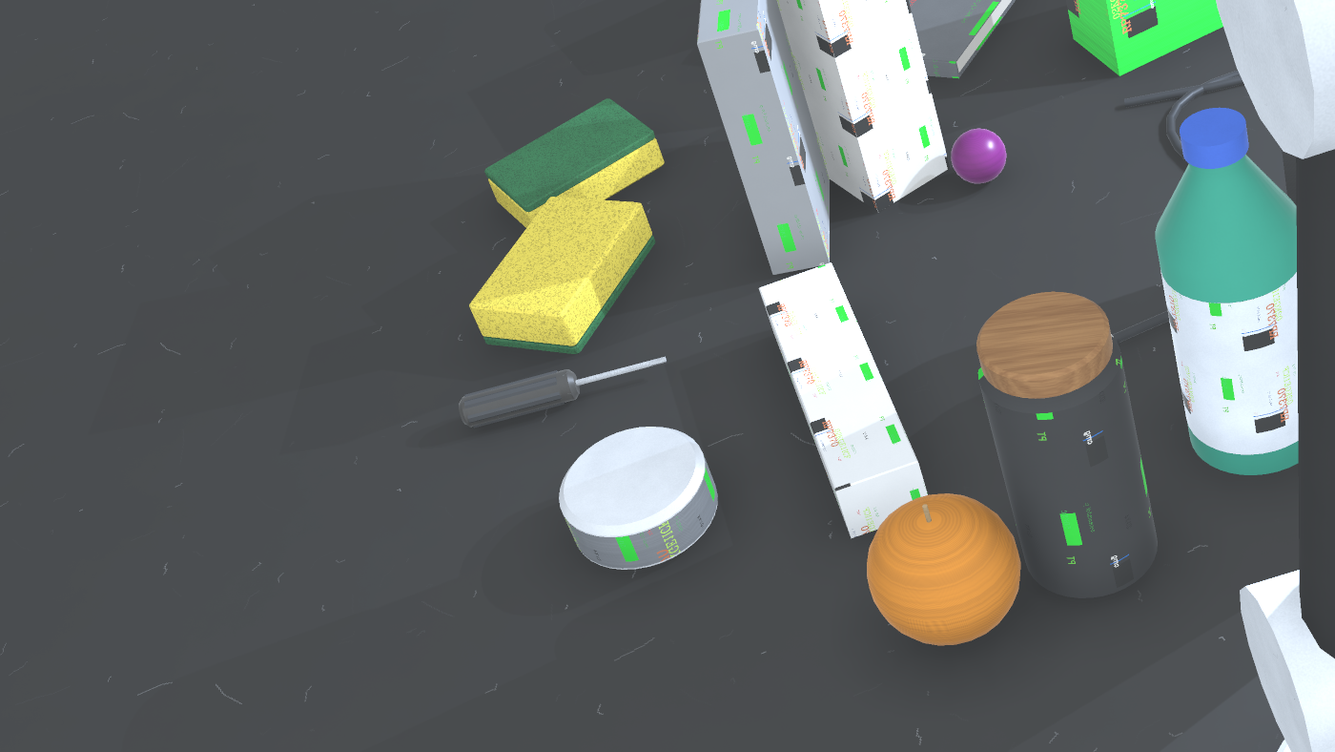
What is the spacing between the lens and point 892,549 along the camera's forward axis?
990 mm

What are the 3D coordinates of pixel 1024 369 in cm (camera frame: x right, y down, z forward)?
(16.2, -0.3, 92.5)

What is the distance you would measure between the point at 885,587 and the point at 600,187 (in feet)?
1.611

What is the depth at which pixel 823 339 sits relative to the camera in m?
1.165

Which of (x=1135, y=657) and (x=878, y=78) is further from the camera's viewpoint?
(x=878, y=78)

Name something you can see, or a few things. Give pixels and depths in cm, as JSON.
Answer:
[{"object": "box", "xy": [843, 398], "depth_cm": 112.2}, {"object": "can", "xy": [638, 497], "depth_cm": 111.5}]

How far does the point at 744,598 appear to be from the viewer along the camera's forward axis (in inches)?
42.67

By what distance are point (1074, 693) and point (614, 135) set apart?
0.584 metres

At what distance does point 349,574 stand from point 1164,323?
490 millimetres

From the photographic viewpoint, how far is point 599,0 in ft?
5.310

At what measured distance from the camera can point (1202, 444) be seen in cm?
105.3

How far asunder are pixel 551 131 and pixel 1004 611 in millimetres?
582

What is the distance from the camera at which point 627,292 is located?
1318 mm

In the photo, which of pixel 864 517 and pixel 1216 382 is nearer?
pixel 1216 382

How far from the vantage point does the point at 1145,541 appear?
1001mm

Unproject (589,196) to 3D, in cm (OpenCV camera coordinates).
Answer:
(-5.3, -12.3, 139.5)

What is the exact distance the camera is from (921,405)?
3.796ft

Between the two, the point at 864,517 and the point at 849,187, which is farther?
the point at 849,187
